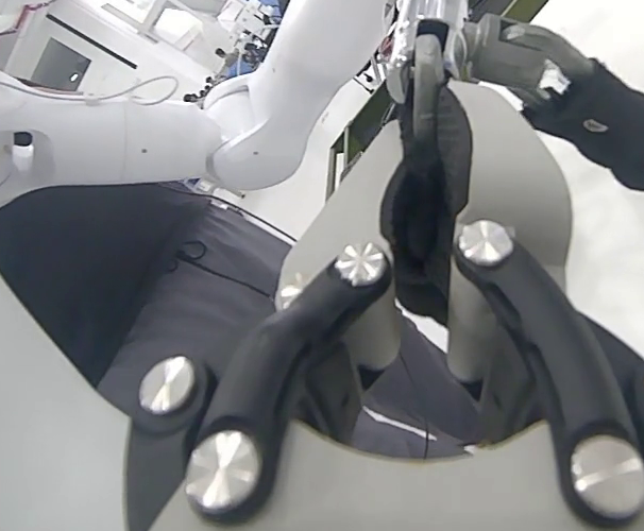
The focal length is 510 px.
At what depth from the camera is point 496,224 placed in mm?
84

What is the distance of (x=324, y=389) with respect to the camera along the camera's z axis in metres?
0.085

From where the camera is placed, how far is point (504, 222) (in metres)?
0.093

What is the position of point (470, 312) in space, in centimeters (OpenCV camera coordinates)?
(2.4, 0.8, 8.4)

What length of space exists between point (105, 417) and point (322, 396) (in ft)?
1.260

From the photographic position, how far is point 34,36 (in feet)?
18.472

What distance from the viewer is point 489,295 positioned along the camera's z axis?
0.077m

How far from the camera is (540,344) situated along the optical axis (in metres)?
0.070

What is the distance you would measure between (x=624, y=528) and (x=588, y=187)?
0.410 meters

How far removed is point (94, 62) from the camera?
576.9cm

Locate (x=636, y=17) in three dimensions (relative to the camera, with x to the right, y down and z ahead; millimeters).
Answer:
(293, -224, 398)

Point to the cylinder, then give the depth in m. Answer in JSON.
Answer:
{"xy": [434, 4], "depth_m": 0.125}

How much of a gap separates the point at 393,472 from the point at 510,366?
0.025 m

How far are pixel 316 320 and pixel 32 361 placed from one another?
0.354 metres

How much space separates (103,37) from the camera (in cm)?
569.9
